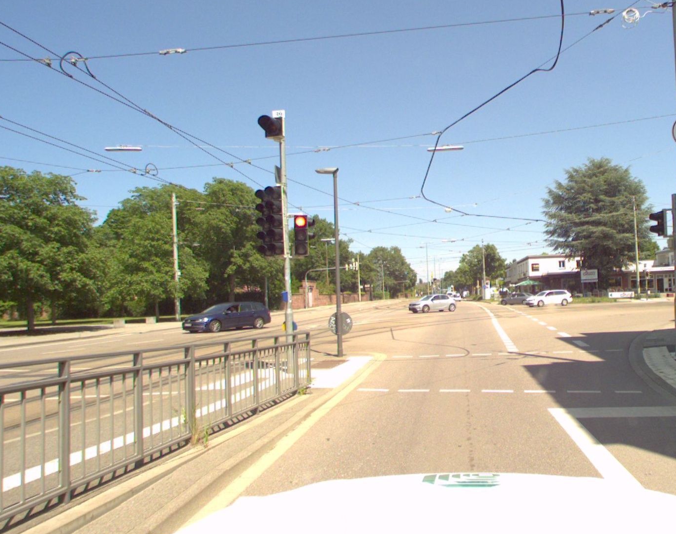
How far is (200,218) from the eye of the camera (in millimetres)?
50092

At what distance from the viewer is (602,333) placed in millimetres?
14508

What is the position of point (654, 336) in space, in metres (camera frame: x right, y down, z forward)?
(9.32, 1.99, 12.30)

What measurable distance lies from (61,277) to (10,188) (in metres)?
5.84

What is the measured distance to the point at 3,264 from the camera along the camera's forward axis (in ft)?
93.5

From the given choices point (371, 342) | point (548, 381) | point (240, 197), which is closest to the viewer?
point (548, 381)

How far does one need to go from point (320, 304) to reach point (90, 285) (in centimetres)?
4777

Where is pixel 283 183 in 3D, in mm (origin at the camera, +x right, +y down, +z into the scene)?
(-937, -1617, 10166)

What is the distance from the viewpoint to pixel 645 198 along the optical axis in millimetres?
52394

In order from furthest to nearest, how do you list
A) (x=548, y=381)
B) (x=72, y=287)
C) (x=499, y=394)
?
1. (x=72, y=287)
2. (x=548, y=381)
3. (x=499, y=394)

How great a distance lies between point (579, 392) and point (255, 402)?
15.0ft

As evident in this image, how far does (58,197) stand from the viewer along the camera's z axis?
108 feet

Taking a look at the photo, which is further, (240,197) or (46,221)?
(240,197)

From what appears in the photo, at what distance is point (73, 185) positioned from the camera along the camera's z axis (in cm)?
3472

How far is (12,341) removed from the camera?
26824mm

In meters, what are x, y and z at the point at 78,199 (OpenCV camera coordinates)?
(-14.93, -3.91, 33.99)

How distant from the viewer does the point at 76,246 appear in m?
32.9

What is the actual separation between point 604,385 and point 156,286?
125ft

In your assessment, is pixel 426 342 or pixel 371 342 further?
pixel 371 342

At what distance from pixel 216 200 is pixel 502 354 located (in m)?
44.9

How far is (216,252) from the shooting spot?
172 feet

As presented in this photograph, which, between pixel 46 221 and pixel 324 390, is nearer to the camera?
pixel 324 390

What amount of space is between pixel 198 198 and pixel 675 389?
55.7 meters
